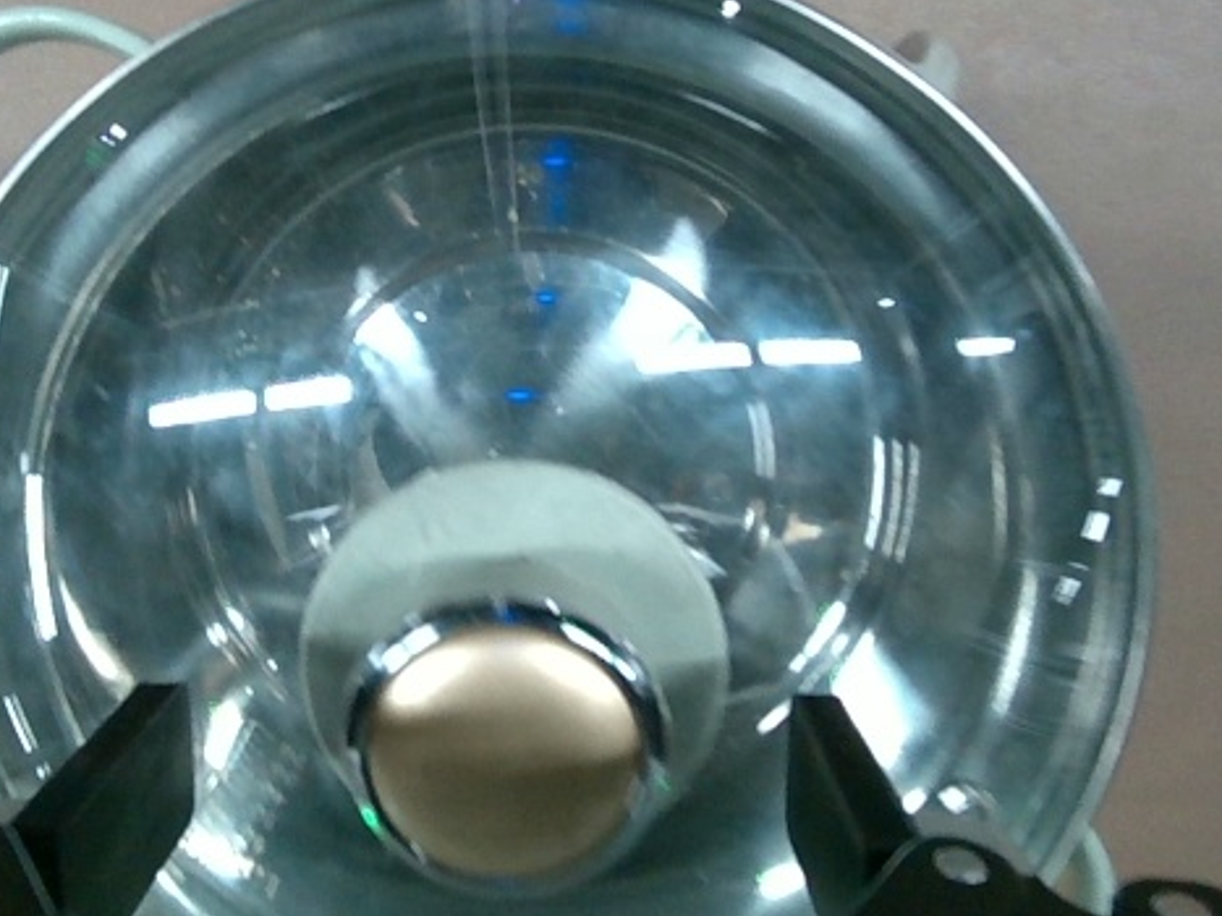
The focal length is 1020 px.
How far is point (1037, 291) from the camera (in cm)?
19.2
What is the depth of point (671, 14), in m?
0.185
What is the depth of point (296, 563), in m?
0.250
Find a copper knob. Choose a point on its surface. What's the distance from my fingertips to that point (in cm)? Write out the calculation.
Where the fingertips would meet: at (491, 745), depth ≈ 16.4 cm
Copper knob: at (501, 736), depth ≈ 13.6 cm
Forward = object depth - fingertip depth = 13.6 - 16.4 = -2.8 cm
Right of the fingertips ≈ 0.3 cm
Down from the fingertips ≈ -1.2 cm
Total distance = √(forward² + right² + down²) = √((-2.8)² + 0.3² + (-1.2)²) = 3.1 cm
